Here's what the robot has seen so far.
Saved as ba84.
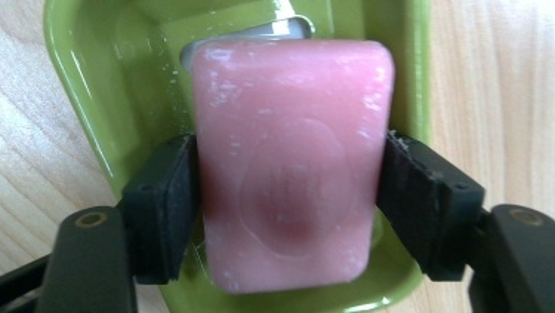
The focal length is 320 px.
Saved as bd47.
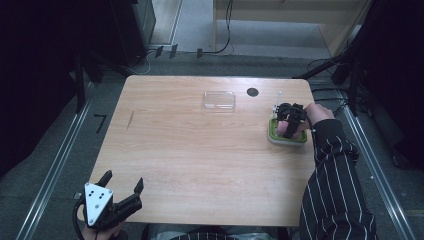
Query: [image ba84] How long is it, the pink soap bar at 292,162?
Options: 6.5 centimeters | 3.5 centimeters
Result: 6.5 centimeters
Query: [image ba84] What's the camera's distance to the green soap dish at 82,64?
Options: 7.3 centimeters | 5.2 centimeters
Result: 7.3 centimeters
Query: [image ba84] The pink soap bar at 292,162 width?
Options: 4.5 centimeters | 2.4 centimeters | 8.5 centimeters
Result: 4.5 centimeters
